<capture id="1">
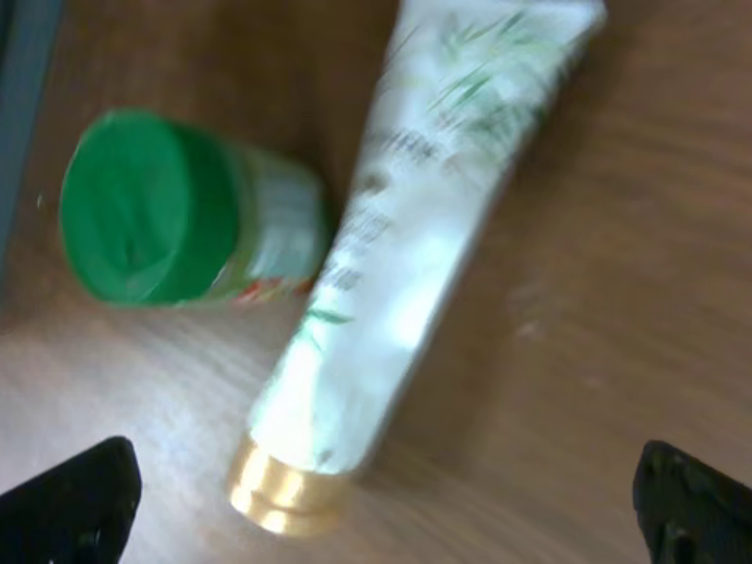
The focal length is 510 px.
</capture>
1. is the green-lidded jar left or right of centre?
left
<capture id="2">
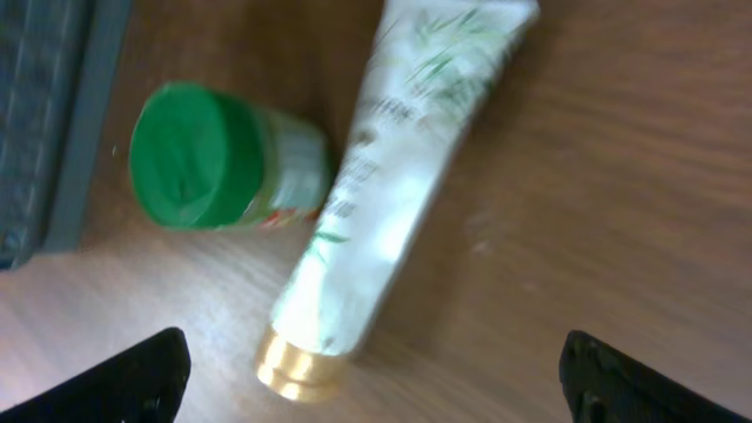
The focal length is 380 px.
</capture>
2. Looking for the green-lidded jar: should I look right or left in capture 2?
left
